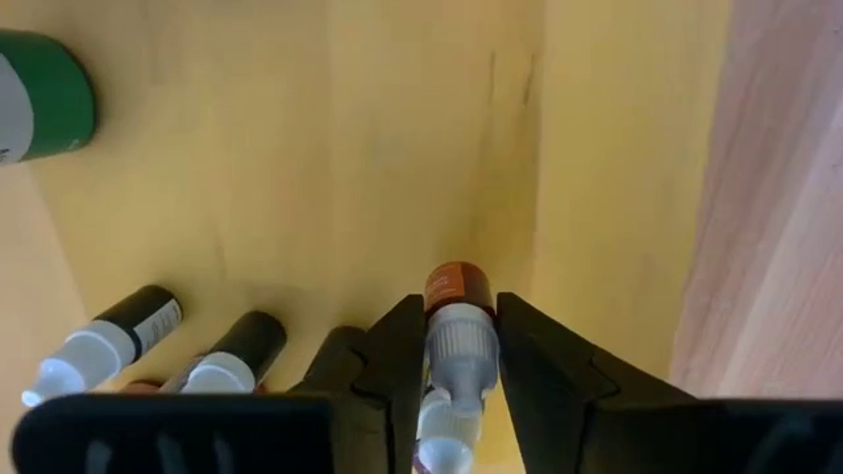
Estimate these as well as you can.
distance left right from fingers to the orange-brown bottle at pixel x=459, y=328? Left 0.003 metres.
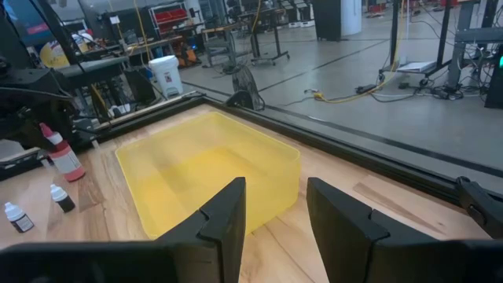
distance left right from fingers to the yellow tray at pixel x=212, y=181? Left 0.074 metres.
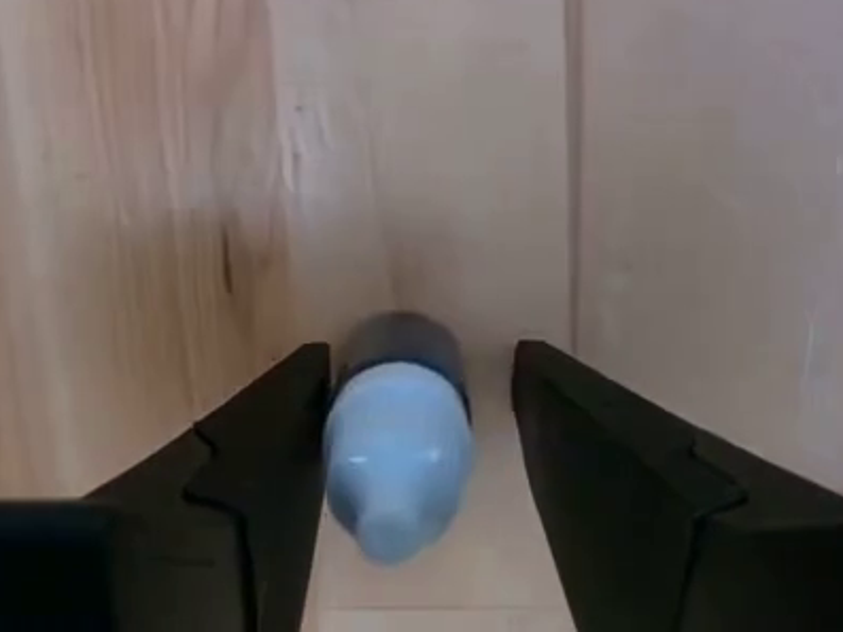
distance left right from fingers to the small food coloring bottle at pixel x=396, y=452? Left 0.006 metres.
